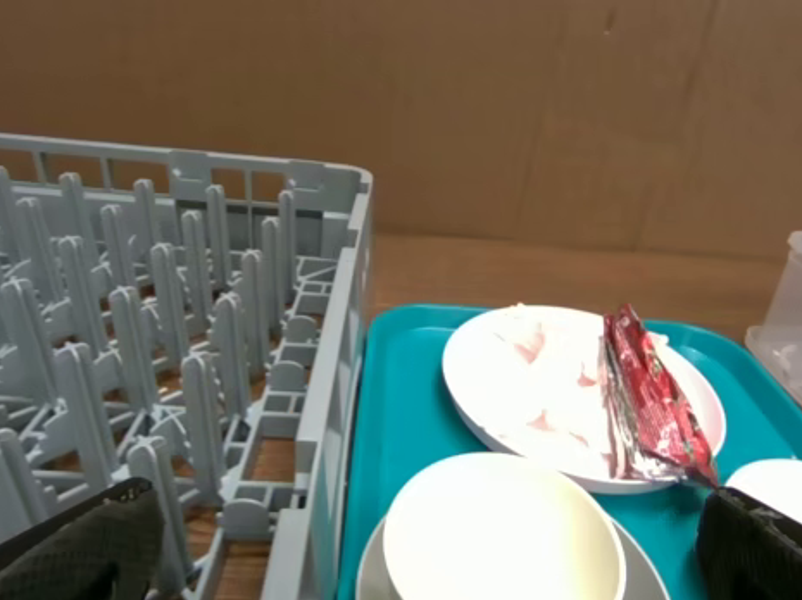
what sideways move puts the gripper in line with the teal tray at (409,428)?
left: 1.4 cm

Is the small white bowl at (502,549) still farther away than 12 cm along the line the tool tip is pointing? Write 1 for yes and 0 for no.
0

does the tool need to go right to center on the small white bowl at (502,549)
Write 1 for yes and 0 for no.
1

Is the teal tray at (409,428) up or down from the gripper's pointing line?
down

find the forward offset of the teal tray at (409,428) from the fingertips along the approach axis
21.1 cm

